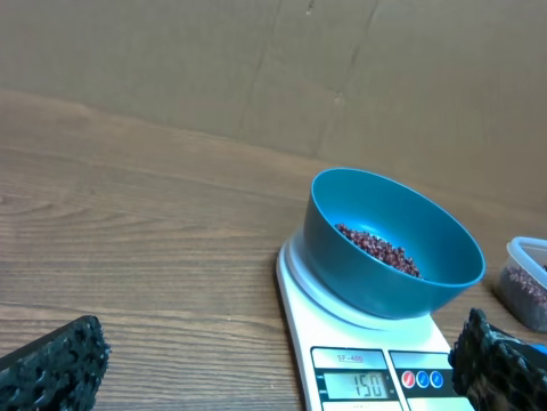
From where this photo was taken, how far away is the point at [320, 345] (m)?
Maybe 0.291 m.

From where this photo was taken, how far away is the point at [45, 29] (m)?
Maybe 0.494 m.

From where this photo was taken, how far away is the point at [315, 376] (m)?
Maybe 0.269 m.

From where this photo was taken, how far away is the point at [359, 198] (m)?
Maybe 0.405 m.

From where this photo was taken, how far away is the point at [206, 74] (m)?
Maybe 0.564 m.

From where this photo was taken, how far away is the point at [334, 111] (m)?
Maybe 0.638 m.

